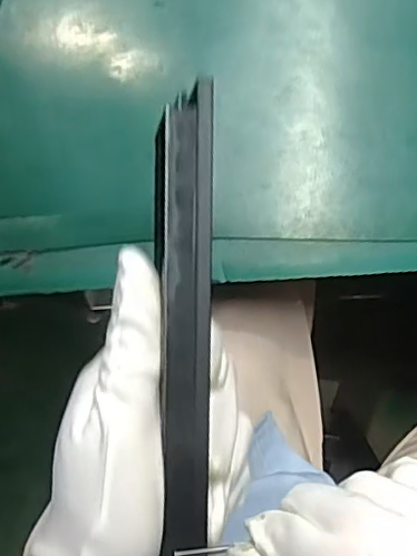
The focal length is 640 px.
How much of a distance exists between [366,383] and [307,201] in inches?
28.03

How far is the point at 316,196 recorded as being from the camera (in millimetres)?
452

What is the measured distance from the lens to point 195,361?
0.745 ft

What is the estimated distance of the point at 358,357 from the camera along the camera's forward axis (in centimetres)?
110.1

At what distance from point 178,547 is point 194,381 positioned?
0.195 feet

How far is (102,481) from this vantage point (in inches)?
8.22

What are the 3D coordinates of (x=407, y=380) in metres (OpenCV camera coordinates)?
(0.327, 0.175, 1.050)

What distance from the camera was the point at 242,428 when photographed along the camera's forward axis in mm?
257

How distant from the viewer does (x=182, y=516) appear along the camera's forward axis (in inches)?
8.56

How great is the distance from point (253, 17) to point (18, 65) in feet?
0.49

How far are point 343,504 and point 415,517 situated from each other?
0.02 metres

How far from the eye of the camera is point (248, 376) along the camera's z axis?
1.415 ft

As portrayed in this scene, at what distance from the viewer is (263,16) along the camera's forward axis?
445 millimetres

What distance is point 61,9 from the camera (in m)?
0.43

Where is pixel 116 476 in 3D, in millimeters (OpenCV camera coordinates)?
(-31, 68, 209)

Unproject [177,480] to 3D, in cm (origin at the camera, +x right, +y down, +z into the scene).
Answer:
(-1.1, 7.3, 22.0)
